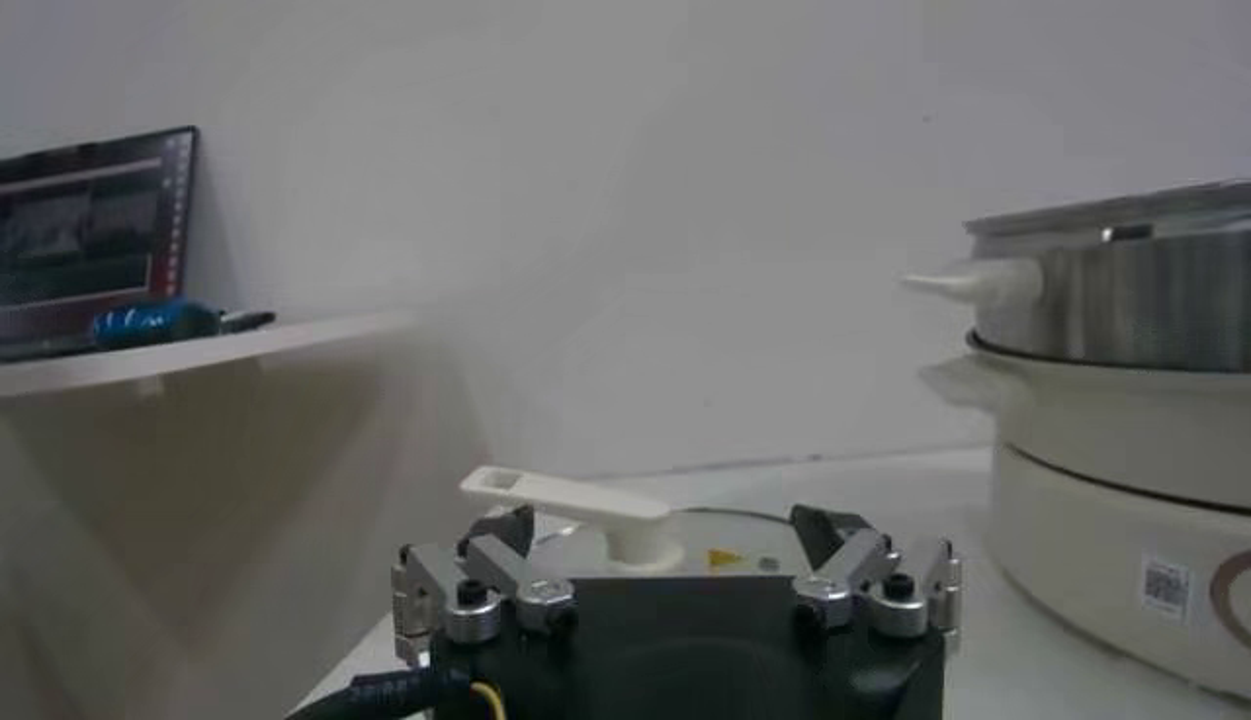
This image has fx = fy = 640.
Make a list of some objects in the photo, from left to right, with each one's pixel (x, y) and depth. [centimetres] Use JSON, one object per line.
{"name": "laptop", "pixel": [88, 229], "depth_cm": 68.4}
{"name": "white electric cooker", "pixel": [1109, 357], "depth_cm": 28.2}
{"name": "stainless steel steamer pot", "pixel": [1162, 280], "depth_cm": 26.1}

